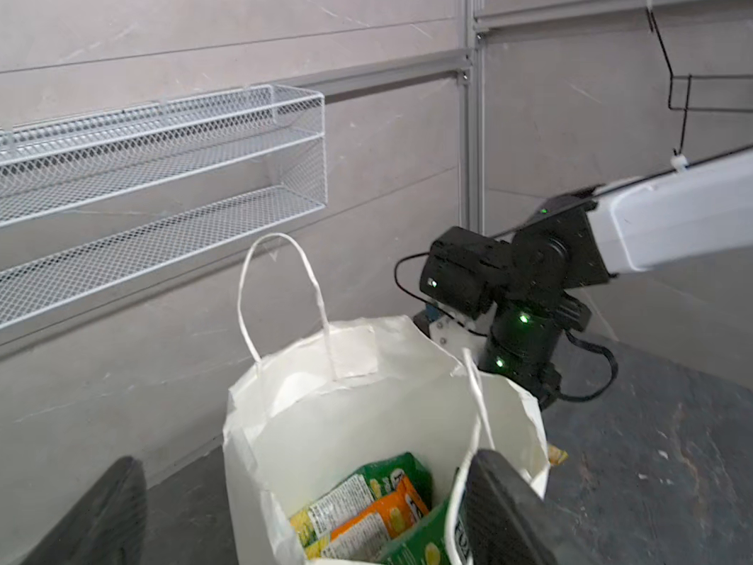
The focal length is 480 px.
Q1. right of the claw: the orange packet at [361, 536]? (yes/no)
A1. yes

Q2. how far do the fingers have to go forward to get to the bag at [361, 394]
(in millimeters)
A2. 240

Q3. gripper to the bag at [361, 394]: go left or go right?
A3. right

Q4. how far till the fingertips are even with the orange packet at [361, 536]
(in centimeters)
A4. 17.6

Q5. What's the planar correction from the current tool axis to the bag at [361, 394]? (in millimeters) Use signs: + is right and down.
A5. (51, 225)

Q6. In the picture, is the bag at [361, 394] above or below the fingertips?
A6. above

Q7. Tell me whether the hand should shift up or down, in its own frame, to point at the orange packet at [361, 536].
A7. down

